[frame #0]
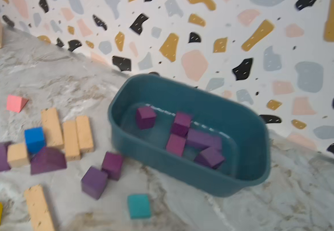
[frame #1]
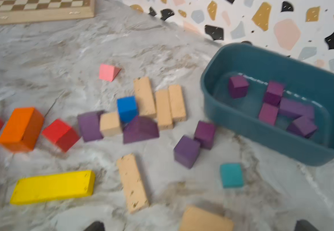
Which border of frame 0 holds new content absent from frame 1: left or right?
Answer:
Right.
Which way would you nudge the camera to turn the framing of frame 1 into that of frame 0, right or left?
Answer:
Right.
